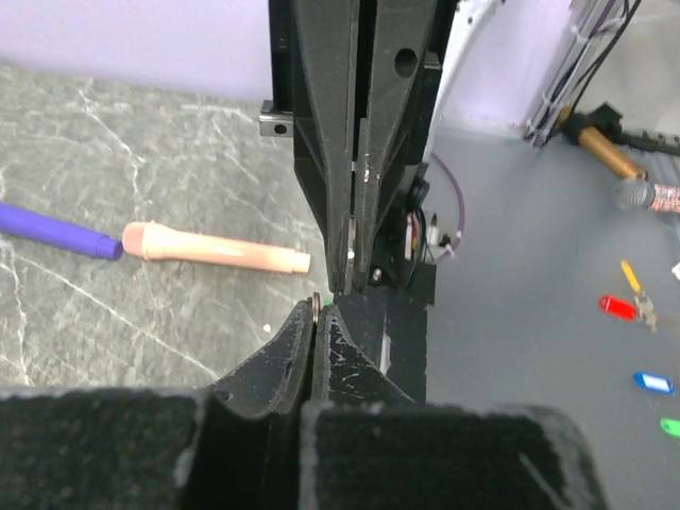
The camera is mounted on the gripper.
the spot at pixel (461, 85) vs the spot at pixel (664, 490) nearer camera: The spot at pixel (664, 490).
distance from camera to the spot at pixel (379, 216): 17 cm.
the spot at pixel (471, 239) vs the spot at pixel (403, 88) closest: The spot at pixel (403, 88).
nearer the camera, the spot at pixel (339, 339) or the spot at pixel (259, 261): The spot at pixel (339, 339).
